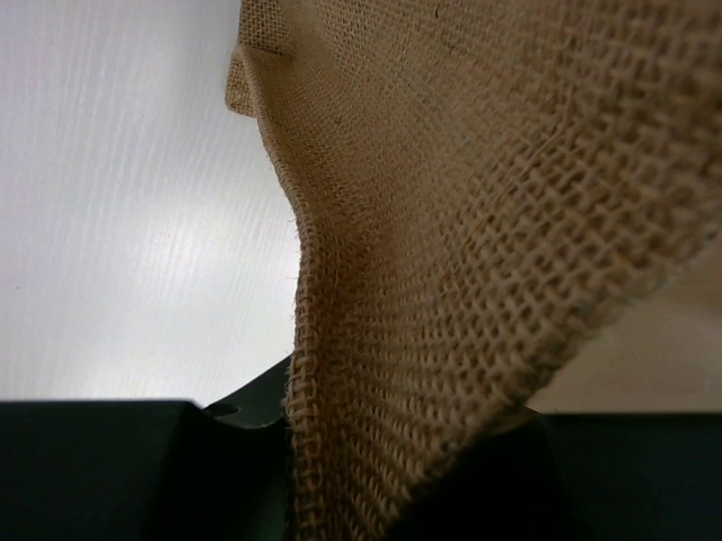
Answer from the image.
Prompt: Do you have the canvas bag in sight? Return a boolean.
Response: True

